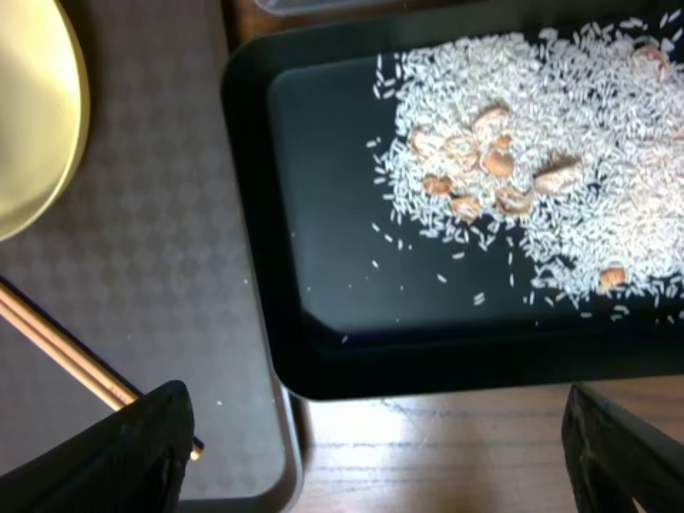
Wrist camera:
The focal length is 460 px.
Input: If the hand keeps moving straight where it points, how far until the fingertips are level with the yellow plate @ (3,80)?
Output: around 207 mm
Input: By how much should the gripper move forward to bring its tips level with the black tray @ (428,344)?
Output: around 159 mm
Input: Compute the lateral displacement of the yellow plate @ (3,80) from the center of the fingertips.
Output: 213 mm to the left
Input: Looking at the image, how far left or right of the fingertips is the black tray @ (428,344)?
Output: 33 mm to the right
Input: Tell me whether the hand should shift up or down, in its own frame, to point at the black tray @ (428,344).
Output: down
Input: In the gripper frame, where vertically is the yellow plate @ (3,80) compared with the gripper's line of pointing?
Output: 53 mm up
